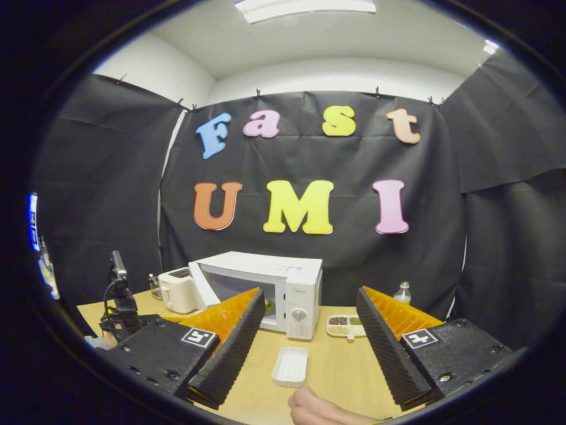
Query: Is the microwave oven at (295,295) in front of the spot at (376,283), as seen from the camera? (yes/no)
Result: yes
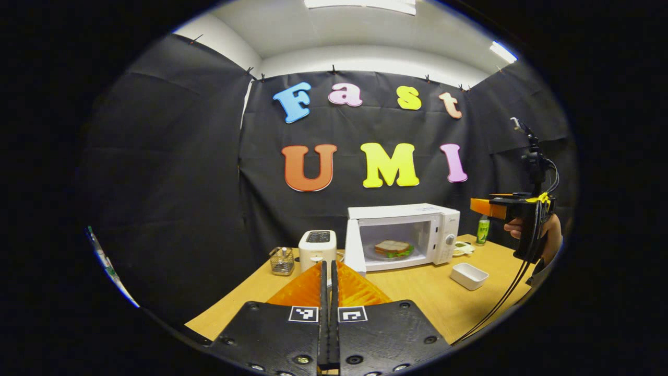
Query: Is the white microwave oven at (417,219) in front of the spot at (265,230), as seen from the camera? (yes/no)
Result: yes
